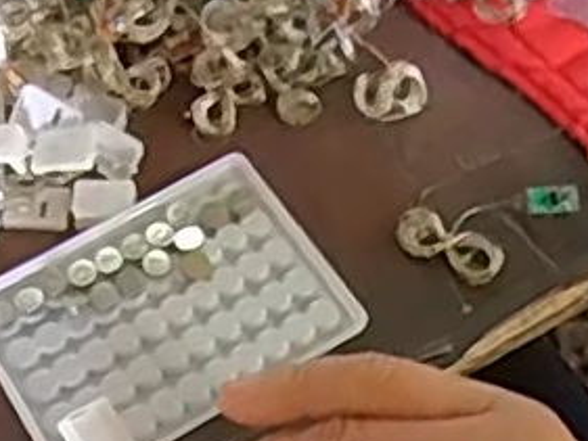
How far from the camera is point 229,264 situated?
45.9 cm

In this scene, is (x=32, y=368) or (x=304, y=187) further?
(x=304, y=187)

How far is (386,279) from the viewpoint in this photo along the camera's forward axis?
1.509ft

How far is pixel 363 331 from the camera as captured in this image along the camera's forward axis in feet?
1.469

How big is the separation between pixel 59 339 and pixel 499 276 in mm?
172

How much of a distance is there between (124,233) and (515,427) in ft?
0.779

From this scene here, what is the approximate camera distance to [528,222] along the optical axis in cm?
47.5

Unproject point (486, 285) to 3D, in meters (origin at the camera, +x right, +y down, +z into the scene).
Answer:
(0.074, 0.025, 0.462)

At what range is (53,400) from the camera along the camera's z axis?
1.403 ft

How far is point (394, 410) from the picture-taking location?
0.269 meters

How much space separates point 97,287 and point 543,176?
187 millimetres

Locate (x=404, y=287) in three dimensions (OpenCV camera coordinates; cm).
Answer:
(4.3, 2.6, 45.8)

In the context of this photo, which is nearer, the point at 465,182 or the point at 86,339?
the point at 86,339

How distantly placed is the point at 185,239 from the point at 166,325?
0.119 ft

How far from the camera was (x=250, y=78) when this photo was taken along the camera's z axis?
0.500 m

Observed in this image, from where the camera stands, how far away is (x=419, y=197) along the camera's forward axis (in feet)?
1.583

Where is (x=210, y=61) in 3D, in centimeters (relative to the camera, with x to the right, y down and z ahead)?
(-3.5, -6.6, 48.6)

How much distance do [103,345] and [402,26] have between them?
7.88 inches

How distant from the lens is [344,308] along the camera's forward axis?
1.473ft

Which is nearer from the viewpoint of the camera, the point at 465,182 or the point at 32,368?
the point at 32,368

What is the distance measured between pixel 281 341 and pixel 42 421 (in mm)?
93
